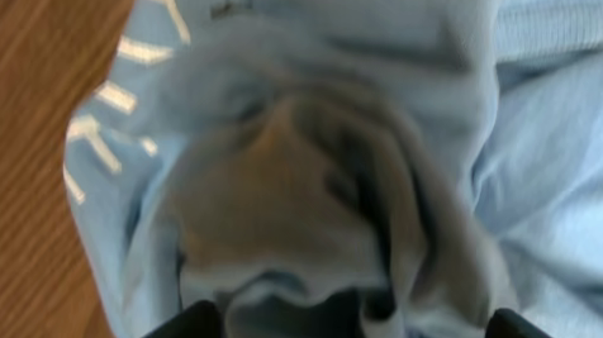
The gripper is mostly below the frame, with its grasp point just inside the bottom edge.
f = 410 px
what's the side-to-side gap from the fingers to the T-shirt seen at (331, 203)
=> 0.005 m left
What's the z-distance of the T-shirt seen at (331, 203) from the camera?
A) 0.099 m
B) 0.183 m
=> A) 0.099 m
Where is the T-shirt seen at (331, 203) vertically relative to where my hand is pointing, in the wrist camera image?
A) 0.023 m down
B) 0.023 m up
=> B) 0.023 m up
